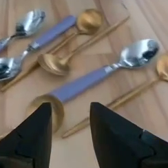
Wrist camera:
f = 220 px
camera depth of the spot at pixel (5,80): 242 mm
the spot at pixel (49,54) compared to the spot at pixel (90,22), nearer: the spot at pixel (49,54)
the spot at pixel (27,157) distance to camera: 56 mm
the spot at pixel (34,99)–the spot at pixel (49,54) distance: 63 mm
depth to the spot at pixel (29,150): 60 mm
the spot at pixel (101,57) distance from the spot at pixel (29,150): 232 mm
